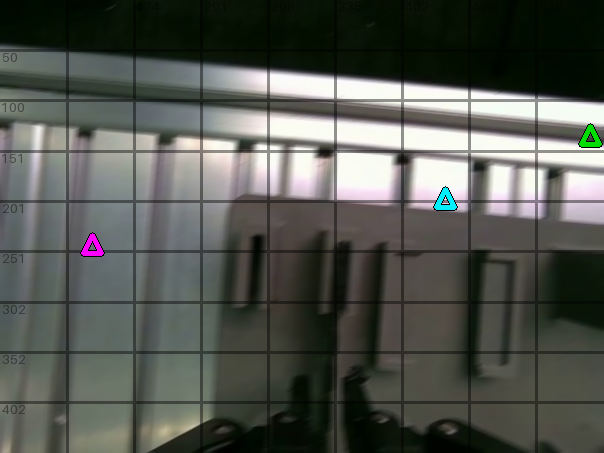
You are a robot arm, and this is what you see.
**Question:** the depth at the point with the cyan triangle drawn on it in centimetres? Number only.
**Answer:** 18.7

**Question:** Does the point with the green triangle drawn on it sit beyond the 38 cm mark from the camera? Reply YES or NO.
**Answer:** NO.

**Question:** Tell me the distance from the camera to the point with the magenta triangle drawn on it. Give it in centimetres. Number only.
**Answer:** 18.0

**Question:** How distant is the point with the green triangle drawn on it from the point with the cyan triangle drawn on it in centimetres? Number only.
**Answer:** 8.4

